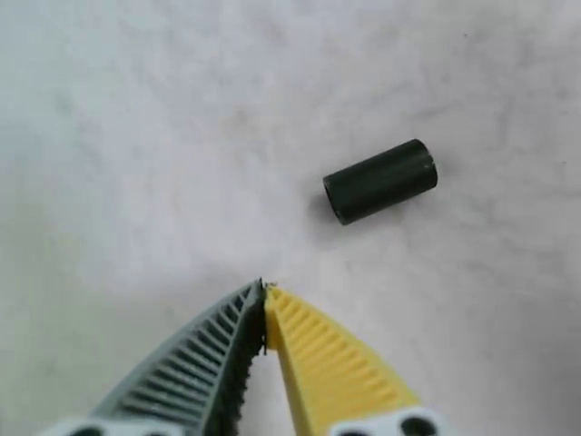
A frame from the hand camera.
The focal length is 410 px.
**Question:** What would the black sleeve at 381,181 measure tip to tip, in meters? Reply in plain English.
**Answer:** At its longest, the black sleeve at 381,181 measures roughly 0.036 m.

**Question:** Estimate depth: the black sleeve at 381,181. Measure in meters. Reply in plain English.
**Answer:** From the viewpoint of this photo, the black sleeve at 381,181 is 0.133 m away.

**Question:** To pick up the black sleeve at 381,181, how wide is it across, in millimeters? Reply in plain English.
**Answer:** In reality, the black sleeve at 381,181 is 17 mm wide.

